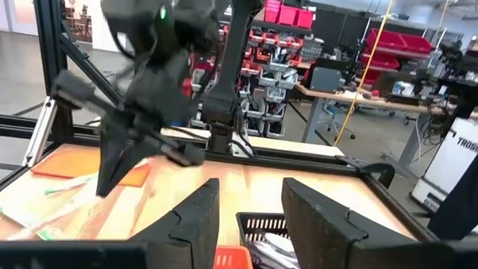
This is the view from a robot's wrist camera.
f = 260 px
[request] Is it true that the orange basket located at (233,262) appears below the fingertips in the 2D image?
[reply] Yes.
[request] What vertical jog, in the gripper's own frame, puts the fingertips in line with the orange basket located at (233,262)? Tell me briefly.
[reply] Move the gripper 7.3 inches down.
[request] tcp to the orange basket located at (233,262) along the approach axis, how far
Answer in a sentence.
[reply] Only counting the approach direction, the orange basket located at (233,262) is forward of the fingertip plane by 5.6 inches.
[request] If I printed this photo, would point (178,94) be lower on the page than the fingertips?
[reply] No.
